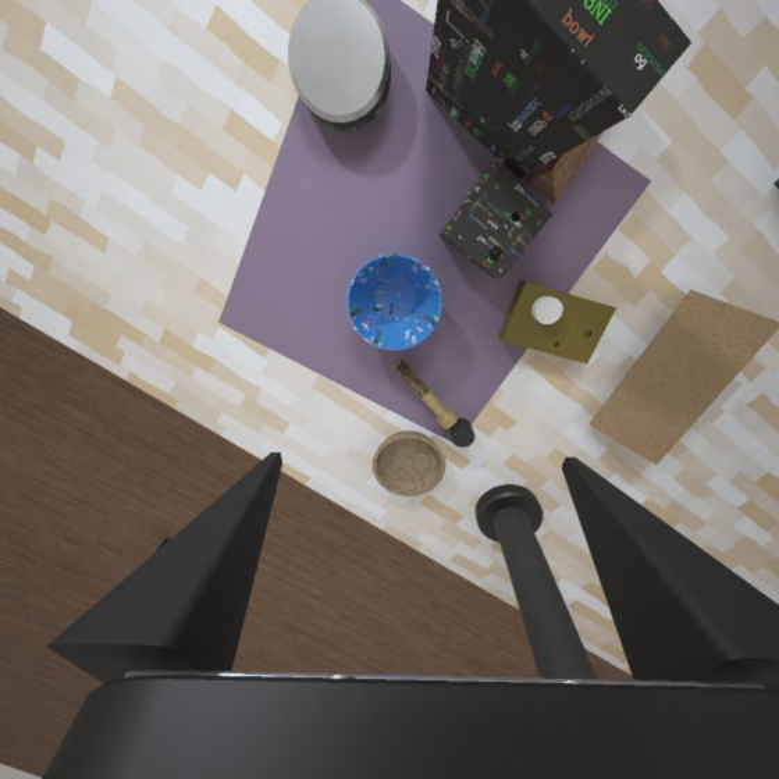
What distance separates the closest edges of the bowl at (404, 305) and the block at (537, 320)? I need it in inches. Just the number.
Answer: 3.2
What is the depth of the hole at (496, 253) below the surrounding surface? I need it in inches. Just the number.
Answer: 0.3
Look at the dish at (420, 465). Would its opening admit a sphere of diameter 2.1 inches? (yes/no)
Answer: Yes.
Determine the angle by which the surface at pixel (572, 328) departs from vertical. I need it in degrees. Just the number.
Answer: 90
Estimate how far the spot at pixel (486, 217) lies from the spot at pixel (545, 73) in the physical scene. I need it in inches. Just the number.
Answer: 5.4
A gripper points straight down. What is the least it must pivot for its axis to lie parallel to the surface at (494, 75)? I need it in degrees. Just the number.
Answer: 0
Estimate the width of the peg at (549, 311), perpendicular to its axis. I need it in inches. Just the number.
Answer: 1.1
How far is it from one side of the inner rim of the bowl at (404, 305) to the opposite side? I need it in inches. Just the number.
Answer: 3.6
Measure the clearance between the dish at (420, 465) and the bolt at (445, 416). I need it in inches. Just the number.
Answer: 0.8
